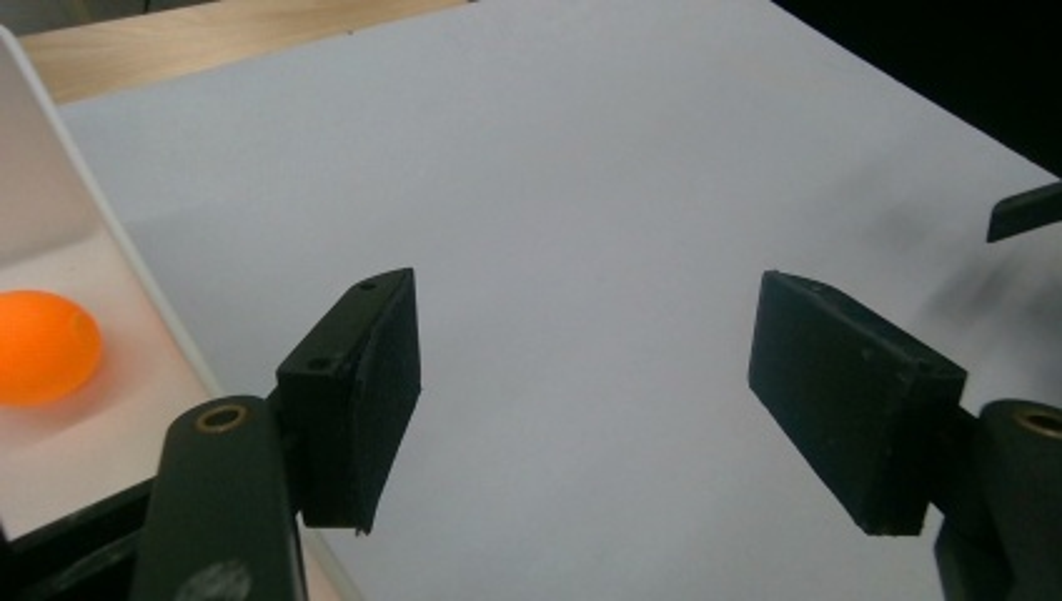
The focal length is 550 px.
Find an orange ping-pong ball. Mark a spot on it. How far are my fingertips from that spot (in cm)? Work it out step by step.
Where the fingertips would meet: at (579, 310), depth ~ 11.2 cm
Orange ping-pong ball: at (48, 331), depth ~ 18.4 cm
Ahead = object depth - fingertip depth = 18.4 - 11.2 = 7.2 cm
Right of the fingertips ~ -17.5 cm
Down from the fingertips ~ 0.9 cm
Distance = sqrt(ahead**2 + right**2 + down**2) = sqrt(7.2**2 + (-17.5)**2 + 0.9**2) = 18.9 cm
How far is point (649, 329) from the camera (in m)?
0.278
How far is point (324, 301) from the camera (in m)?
0.251
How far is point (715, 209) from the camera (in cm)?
34.0
